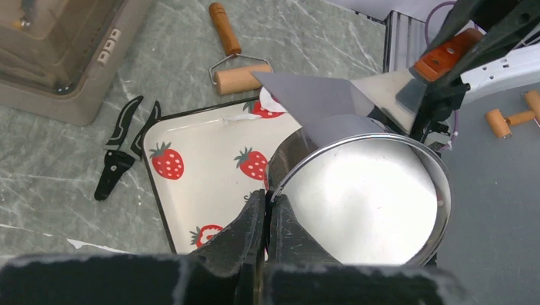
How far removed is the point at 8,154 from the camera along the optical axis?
1.555 feet

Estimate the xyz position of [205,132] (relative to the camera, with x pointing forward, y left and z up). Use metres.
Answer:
(0.549, 0.104, 0.032)

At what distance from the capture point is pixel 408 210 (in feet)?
0.485

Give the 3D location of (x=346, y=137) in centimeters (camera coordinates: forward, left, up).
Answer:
(12.8, -3.0, 0.6)

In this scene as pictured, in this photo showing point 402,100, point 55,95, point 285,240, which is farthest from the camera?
point 55,95

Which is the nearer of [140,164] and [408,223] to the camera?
[408,223]

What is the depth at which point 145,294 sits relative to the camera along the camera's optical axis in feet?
0.105

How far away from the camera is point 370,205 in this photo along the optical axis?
0.490ft

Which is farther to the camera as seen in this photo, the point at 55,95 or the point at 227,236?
the point at 55,95

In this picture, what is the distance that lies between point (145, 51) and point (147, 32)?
4.2 cm

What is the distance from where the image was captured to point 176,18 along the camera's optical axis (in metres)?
0.627

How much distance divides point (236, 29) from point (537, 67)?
0.506 meters

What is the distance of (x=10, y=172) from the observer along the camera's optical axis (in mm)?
466

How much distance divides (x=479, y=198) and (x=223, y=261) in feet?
2.276

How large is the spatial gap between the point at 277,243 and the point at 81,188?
474mm

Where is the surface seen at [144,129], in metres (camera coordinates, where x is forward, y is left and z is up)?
(0.523, 0.193, 0.035)

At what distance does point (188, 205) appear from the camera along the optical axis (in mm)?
497

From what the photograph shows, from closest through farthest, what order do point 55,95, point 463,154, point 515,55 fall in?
point 55,95
point 515,55
point 463,154

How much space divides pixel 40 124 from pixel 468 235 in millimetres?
731

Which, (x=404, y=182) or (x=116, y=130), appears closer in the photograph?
(x=404, y=182)

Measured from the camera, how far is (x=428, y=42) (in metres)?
0.751

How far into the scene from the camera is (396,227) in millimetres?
148

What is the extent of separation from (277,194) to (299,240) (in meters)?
0.044
